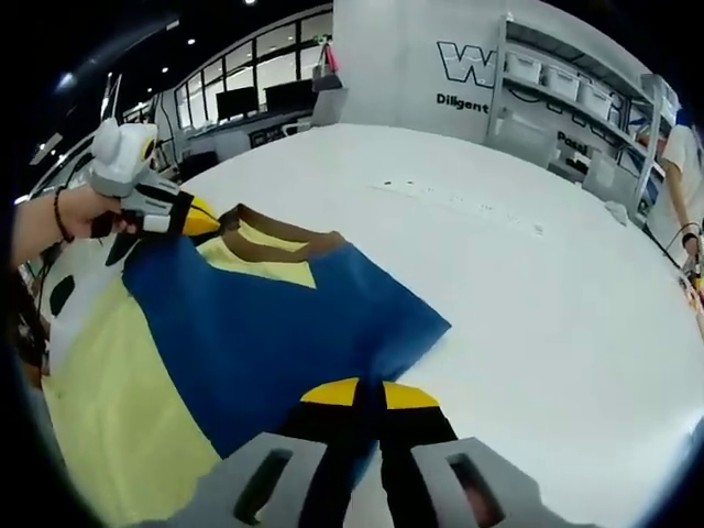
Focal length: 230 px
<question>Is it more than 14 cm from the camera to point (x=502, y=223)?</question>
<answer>yes</answer>
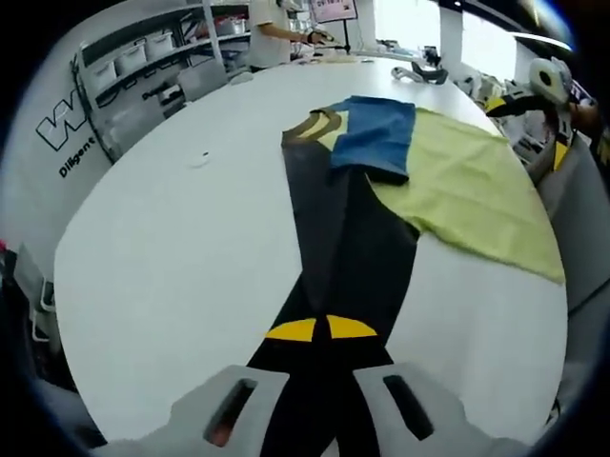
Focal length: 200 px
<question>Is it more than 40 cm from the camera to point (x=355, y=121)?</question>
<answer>no</answer>
